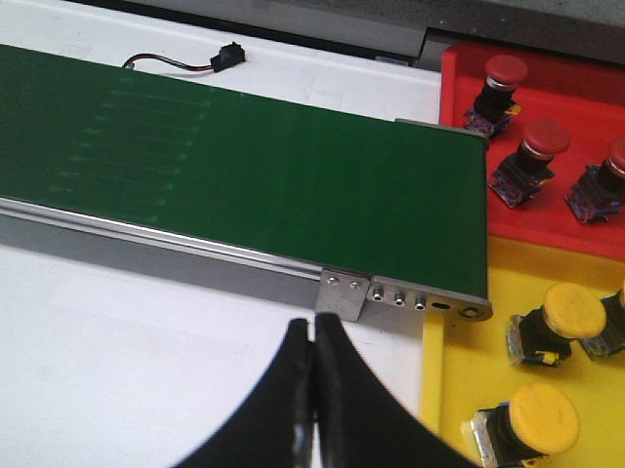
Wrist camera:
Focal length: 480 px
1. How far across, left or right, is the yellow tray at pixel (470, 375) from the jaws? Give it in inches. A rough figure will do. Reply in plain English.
The lateral offset of the yellow tray at pixel (470, 375) from the gripper fingertips is 4 inches right.
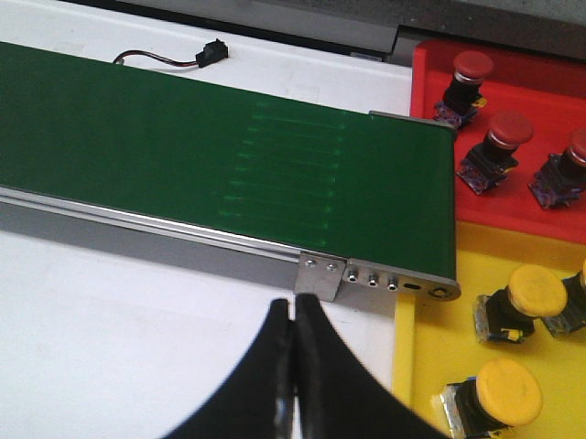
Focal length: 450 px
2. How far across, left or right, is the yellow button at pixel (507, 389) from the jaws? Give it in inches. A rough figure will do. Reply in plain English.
The lateral offset of the yellow button at pixel (507, 389) from the gripper fingertips is 5 inches right.
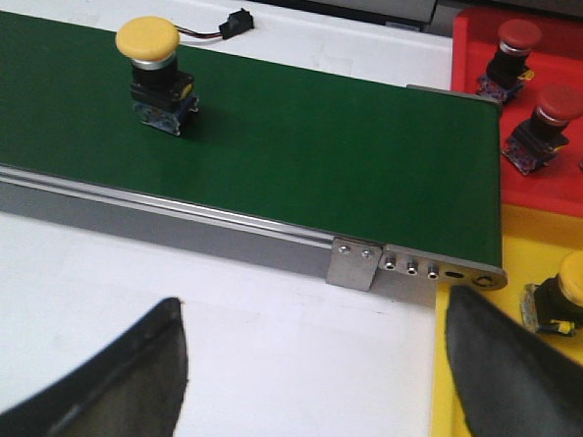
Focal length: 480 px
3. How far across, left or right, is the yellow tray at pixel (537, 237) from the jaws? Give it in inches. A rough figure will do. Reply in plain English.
The lateral offset of the yellow tray at pixel (537, 237) from the gripper fingertips is 7 inches right.
